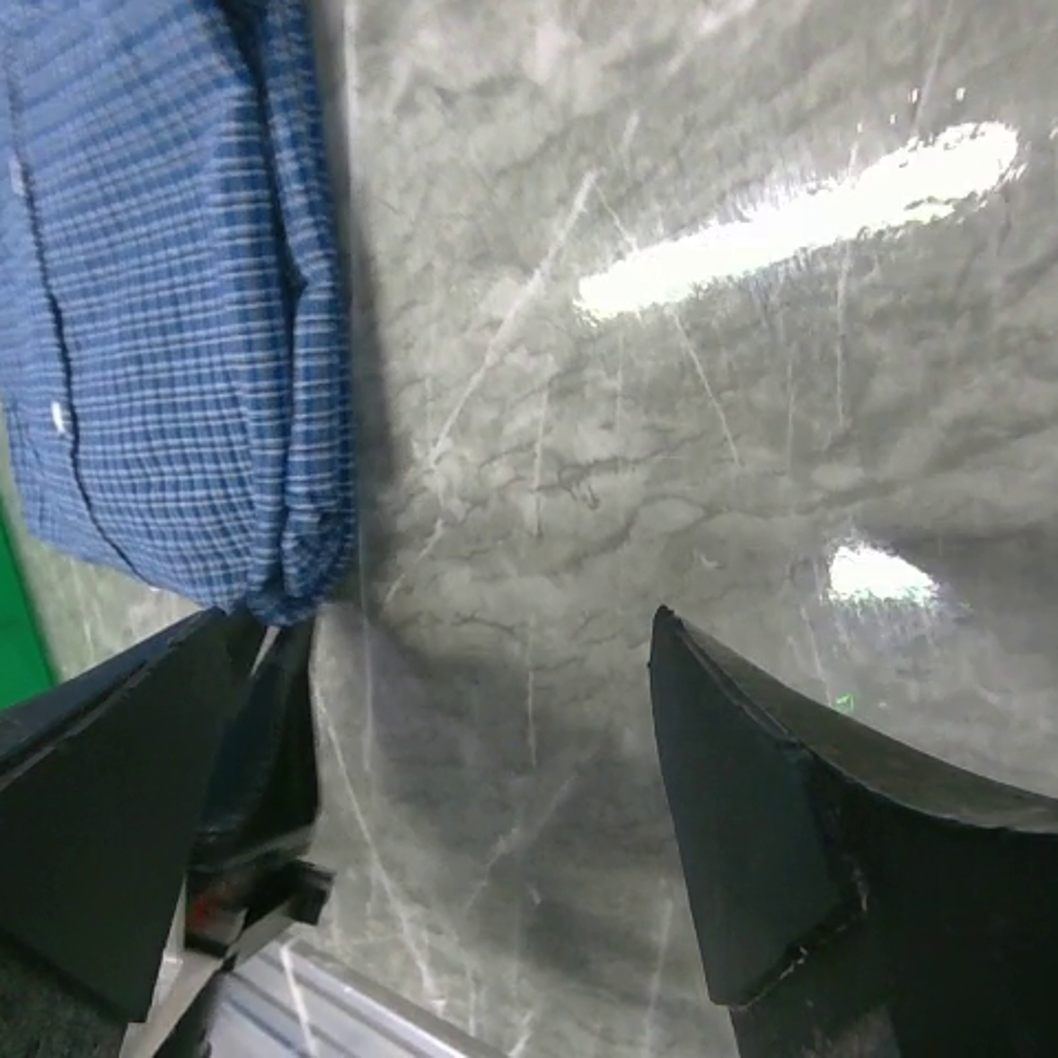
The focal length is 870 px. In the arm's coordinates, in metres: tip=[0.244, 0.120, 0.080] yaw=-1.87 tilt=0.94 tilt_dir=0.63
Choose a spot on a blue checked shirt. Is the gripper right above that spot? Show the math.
Blue checked shirt: pixel (133, 199)
Where the gripper would land: (679, 530)
Gap right in the image: about -0.181 m
Gap up in the image: about 0.069 m
Image right, in the arm's axes = (cos(yaw), sin(yaw)) = (cos(-1.87), sin(-1.87)) = (-0.295, -0.956)
Image up, in the arm's axes = (-sin(yaw), cos(yaw)) = (0.956, -0.295)
Move = gap right * image right + gap up * image up = -0.181 * (-0.295, -0.956) + 0.069 * (0.956, -0.295) = (0.119, 0.153) m
Goal = tip + move = (0.244, 0.120) + (0.119, 0.153) = (0.363, 0.273) m
Distance to move = sqrt(0.119^2 + 0.153^2) = 0.194 m
Lined up (within 0.02 m)? 0.194 >= 0.02, so no
